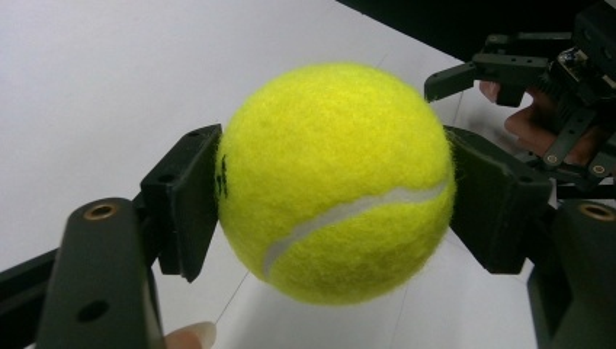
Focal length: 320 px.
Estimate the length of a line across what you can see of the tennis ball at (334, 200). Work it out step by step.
Actual span ~ 5.3 cm
Opposite edges: (334, 63), (334, 303)
Apparent span = 303 - 63 = 240 px
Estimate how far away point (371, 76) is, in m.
0.069
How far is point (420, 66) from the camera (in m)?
0.360
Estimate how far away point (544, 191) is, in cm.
7.1
